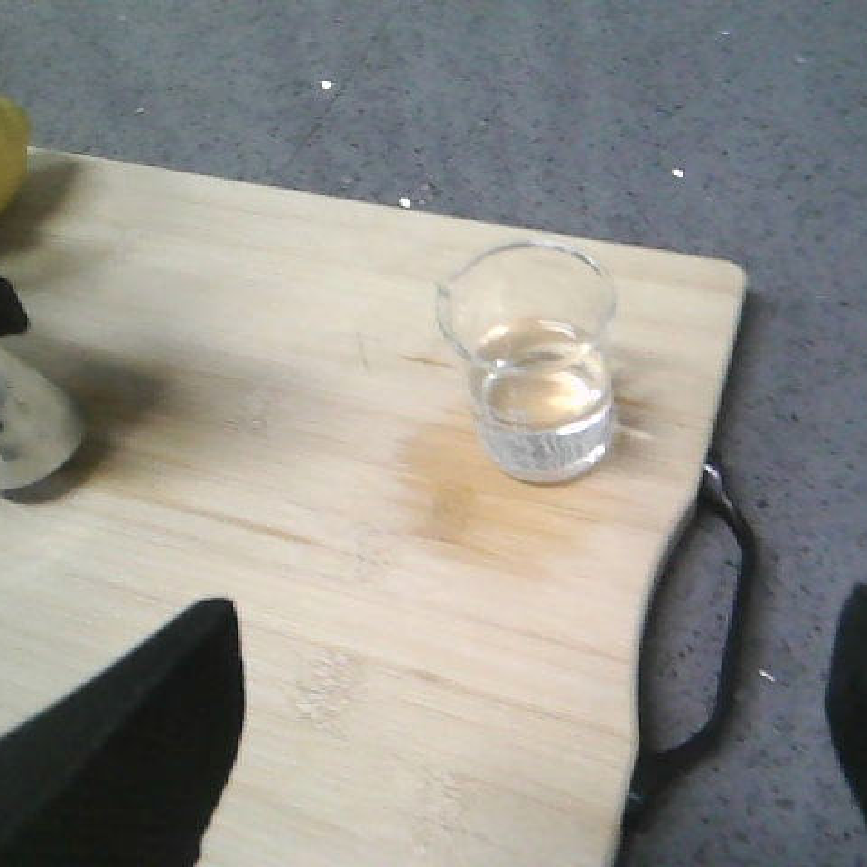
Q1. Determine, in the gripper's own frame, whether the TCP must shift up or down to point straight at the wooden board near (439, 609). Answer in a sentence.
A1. It's down in the gripper's frame.

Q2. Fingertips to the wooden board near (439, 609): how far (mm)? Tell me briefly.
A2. About 141 mm.

